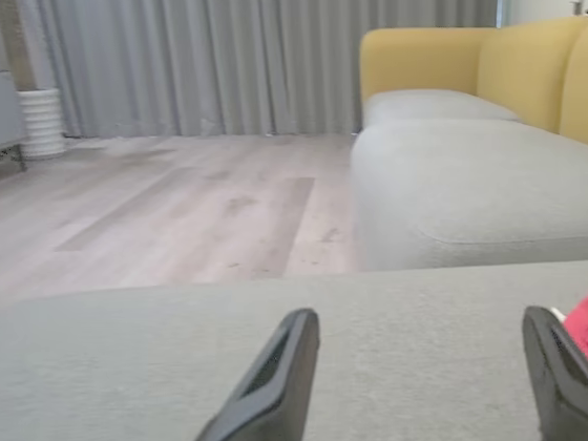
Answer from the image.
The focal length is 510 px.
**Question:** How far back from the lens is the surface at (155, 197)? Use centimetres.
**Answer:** ~228 centimetres

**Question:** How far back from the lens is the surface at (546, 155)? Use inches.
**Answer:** ~37 inches

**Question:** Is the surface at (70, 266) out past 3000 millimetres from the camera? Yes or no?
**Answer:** no

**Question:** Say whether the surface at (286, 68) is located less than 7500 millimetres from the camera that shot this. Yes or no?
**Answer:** yes

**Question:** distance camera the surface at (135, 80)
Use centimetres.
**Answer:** ~381 centimetres

